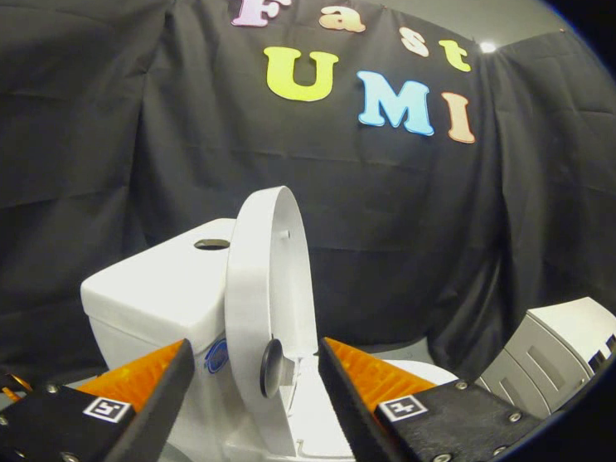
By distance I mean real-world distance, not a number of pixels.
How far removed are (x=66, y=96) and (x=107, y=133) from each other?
0.248 m

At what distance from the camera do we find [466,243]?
1205 mm

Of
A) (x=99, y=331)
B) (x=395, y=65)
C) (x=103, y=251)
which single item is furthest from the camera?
(x=395, y=65)

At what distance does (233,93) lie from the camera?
88.7 cm

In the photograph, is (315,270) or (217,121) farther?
(315,270)

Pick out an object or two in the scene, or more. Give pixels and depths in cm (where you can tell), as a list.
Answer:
- dark round flush button (211, 244)
- small white toilet (155, 294): 19.4 cm

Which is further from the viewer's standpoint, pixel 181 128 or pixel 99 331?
pixel 181 128

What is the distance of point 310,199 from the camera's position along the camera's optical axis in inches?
41.40

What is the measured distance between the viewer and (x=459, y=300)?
4.106 feet

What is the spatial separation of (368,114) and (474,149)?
63.0cm

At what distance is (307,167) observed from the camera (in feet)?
3.348

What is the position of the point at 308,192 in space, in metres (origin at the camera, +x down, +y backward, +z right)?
(-0.175, -1.044, 0.002)

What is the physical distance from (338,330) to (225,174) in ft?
3.176

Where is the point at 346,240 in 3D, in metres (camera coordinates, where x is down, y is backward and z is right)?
(0.048, -1.108, 0.164)

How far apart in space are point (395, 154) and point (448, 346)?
47.42 inches

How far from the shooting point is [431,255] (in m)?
1.196

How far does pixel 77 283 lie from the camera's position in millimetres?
668

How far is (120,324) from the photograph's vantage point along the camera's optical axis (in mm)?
176
